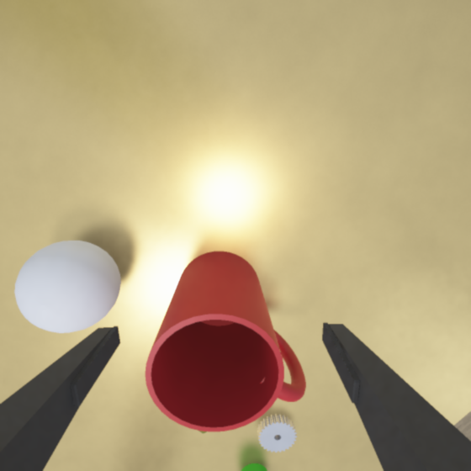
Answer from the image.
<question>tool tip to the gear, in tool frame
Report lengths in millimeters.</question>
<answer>48 mm to the right / 176 mm down / 91 mm forward</answer>
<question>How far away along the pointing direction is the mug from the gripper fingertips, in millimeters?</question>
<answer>Approx. 58 mm</answer>
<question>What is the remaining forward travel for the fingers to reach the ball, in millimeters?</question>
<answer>Approx. 36 mm</answer>
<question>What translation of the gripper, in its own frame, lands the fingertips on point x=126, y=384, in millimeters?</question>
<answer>97 mm to the left / 122 mm down / 95 mm forward</answer>
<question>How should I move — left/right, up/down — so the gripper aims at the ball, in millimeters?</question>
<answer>98 mm to the left / 8 mm up</answer>
